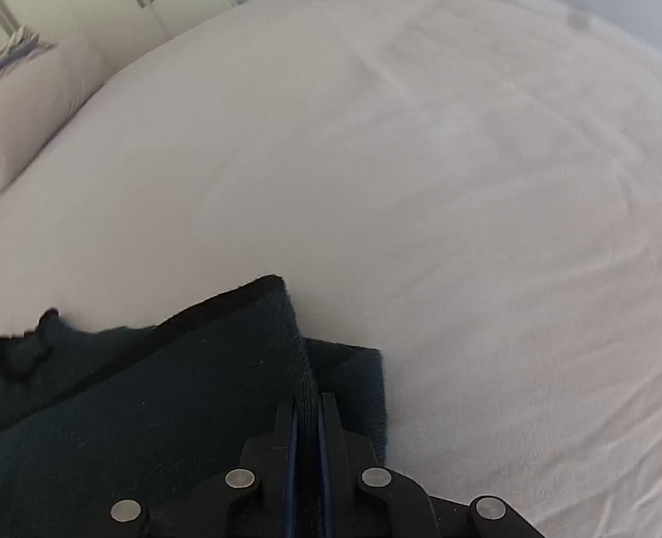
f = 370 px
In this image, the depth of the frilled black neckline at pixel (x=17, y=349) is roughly 24 centimetres.
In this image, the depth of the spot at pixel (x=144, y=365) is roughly 17 centimetres.
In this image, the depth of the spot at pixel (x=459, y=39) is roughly 32 centimetres.
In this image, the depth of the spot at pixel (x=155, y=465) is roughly 13 centimetres.
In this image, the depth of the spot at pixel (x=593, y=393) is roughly 10 centimetres.
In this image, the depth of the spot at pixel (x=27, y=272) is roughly 36 centimetres.
